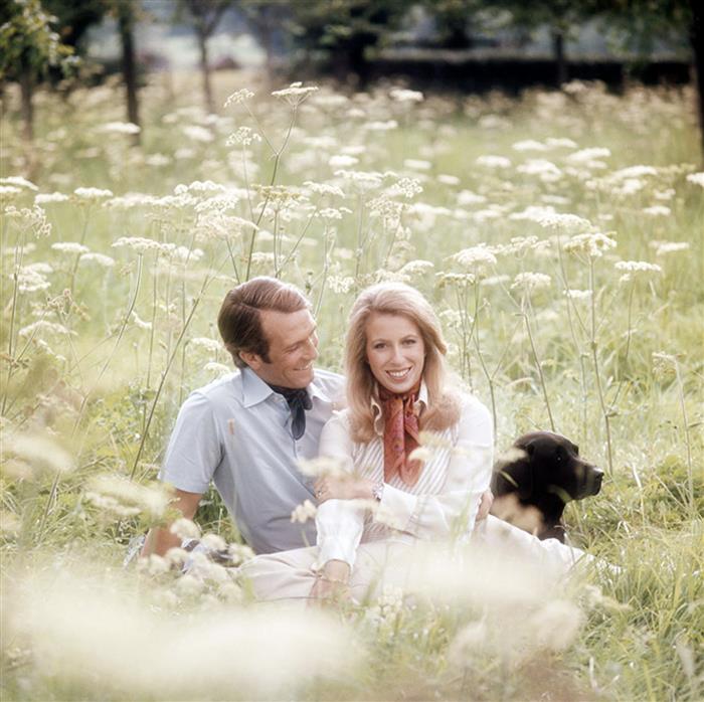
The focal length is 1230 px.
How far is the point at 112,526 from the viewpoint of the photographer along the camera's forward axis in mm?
4301

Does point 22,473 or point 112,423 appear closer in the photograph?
point 22,473

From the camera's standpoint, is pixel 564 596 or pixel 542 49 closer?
pixel 564 596

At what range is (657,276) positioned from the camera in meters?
6.75

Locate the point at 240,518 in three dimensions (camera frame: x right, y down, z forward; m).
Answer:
(-0.36, 0.54, 3.96)

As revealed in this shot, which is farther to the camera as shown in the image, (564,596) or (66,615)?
(564,596)

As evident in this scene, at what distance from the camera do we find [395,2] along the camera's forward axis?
19.8m

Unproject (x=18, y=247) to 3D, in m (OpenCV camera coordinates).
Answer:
(-1.24, -0.38, 4.59)

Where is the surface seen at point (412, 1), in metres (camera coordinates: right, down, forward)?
(0.98, -5.64, 19.84)

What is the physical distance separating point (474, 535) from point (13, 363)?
1625 mm

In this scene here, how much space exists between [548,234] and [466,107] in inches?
402

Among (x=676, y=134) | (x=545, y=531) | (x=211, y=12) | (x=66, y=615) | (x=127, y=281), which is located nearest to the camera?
(x=66, y=615)

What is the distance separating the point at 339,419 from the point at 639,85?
14.7 meters

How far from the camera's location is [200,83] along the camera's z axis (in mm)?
20391

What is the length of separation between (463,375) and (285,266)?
0.85m

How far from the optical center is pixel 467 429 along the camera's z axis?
3.74 m

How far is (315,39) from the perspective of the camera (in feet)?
69.3

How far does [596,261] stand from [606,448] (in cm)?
260

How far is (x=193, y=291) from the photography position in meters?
6.47

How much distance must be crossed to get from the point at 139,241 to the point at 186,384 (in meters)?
1.01

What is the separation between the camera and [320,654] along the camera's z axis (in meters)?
2.55

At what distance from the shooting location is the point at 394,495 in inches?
141

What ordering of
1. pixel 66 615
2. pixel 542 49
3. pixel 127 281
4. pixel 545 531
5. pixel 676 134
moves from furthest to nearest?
pixel 542 49 → pixel 676 134 → pixel 127 281 → pixel 545 531 → pixel 66 615
